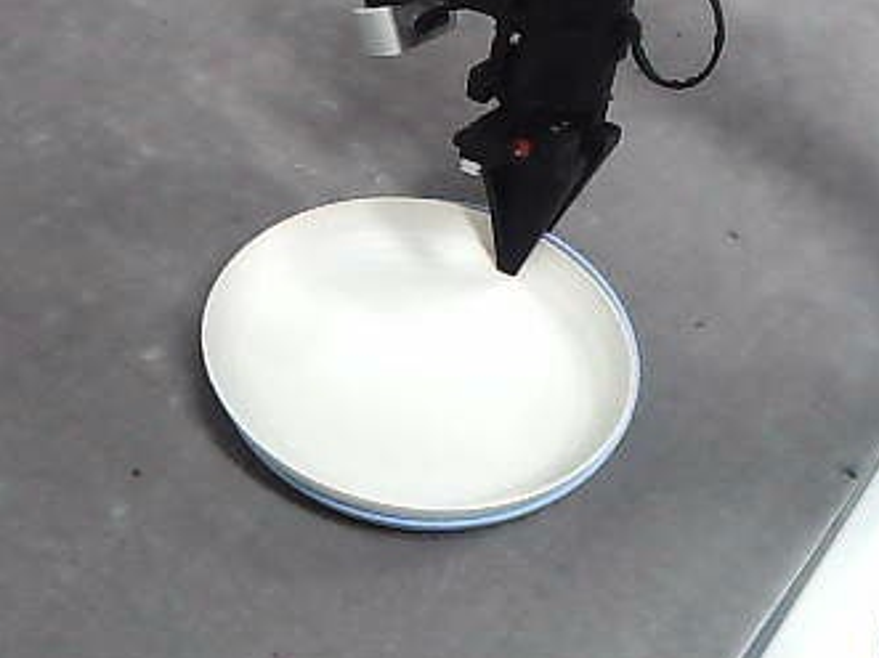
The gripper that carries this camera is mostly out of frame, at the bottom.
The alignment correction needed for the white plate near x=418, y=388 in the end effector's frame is 1.3cm to the left and 14.4cm down.
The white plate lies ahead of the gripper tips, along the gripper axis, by 42.5cm.
